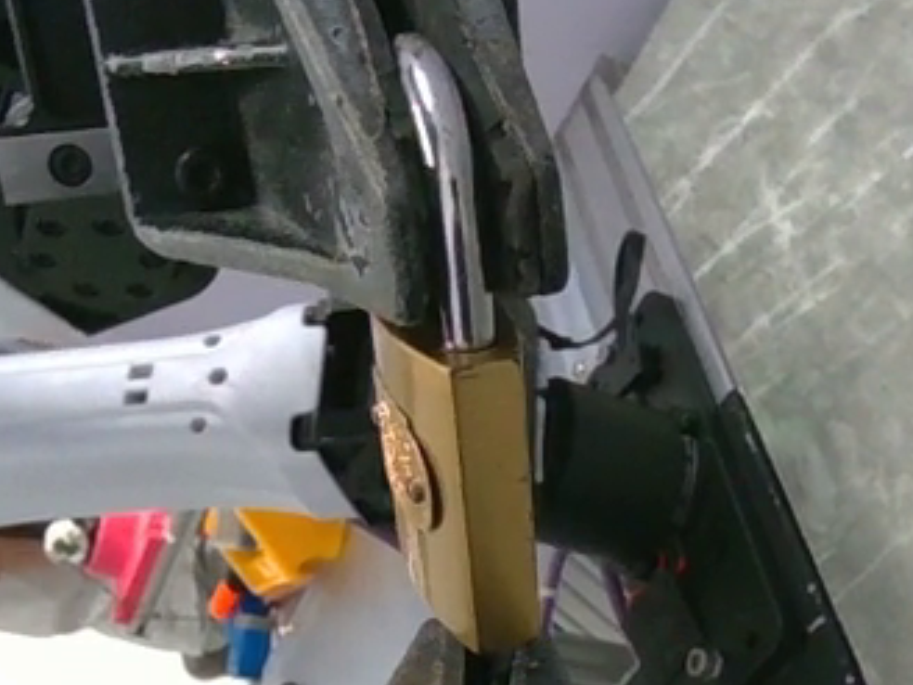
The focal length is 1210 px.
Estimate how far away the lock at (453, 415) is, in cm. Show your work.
Physical span ≈ 5.8 cm
Endpoints: (439, 58), (463, 642)
Span in the image = √((463 − 439)² + (642 − 58)²) = 584 px
Distance from the camera = focal length × physical span / span in the image = 1210 × 5.8 / 584 = 12.0 cm
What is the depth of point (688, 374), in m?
0.49
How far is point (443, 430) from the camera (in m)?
0.12
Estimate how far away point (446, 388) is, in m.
0.11
